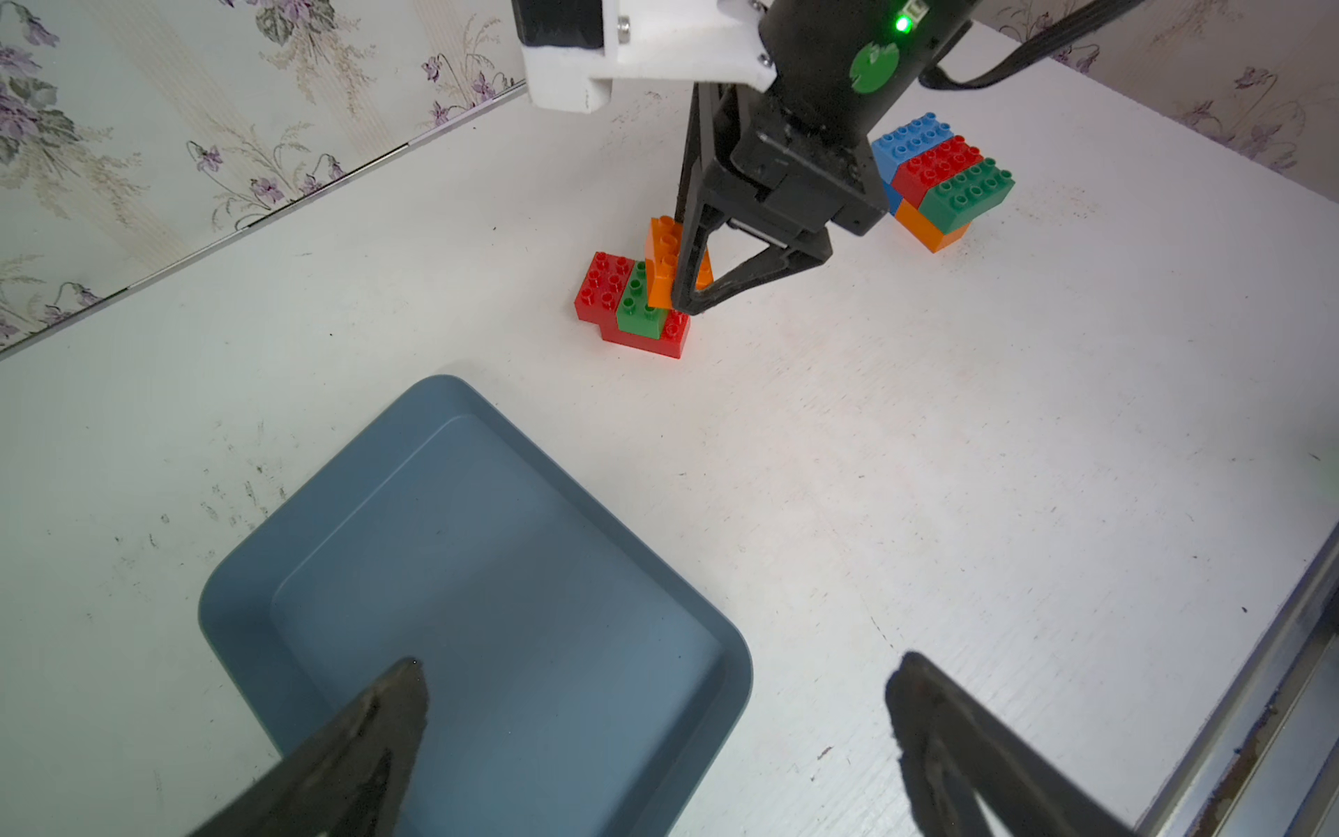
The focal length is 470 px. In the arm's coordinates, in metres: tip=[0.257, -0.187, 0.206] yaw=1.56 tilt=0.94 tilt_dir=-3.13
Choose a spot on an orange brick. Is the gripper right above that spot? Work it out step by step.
Orange brick: at (661, 258)
Spot straight below the gripper: (676, 670)
Gap right in the picture ≈ -0.002 m
Gap up in the picture ≈ 0.179 m
Picture right, in the arm's axes = (cos(yaw), sin(yaw)) = (cos(1.56), sin(1.56)) = (0.011, 1.000)
Picture up, in the arm's axes = (-sin(yaw), cos(yaw)) = (-1.000, 0.011)
Move = gap right * picture right + gap up * picture up = -0.002 * (0.011, 1.000) + 0.179 * (-1.000, 0.011) = (-0.179, 0.000) m
Target = tip + move = (0.257, -0.187) + (-0.179, 0.000) = (0.078, -0.187) m
Length of the move = sqrt((-0.179)^2 + 0.000^2) = 0.179 m
Lined up (within 0.02 m)? 0.179 >= 0.02, so no
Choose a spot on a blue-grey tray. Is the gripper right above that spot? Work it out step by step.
Blue-grey tray: at (238, 580)
Spot straight below the gripper: (676, 670)
Gap right in the picture ≈ -0.256 m
Gap up in the picture ≈ 0.046 m
Picture right, in the arm's axes = (cos(yaw), sin(yaw)) = (cos(1.56), sin(1.56)) = (0.011, 1.000)
Picture up, in the arm's axes = (-sin(yaw), cos(yaw)) = (-1.000, 0.011)
Move = gap right * picture right + gap up * picture up = -0.256 * (0.011, 1.000) + 0.046 * (-1.000, 0.011) = (-0.049, -0.255) m
Target = tip + move = (0.257, -0.187) + (-0.049, -0.255) = (0.208, -0.442) m
Length of the move = sqrt((-0.049)^2 + (-0.255)^2) = 0.260 m
Lined up (within 0.02 m)? 0.260 >= 0.02, so no
